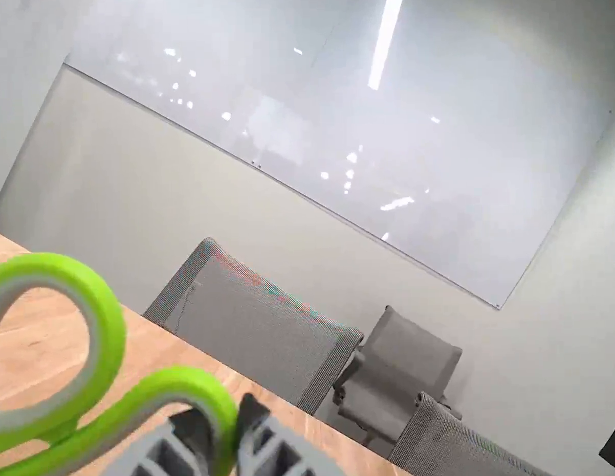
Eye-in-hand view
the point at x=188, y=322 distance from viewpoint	1.16 m
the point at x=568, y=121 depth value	2.66 m
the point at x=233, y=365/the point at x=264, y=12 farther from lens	the point at x=264, y=12
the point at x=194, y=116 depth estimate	2.71 m
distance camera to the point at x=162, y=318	1.16 m
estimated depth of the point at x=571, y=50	2.67 m
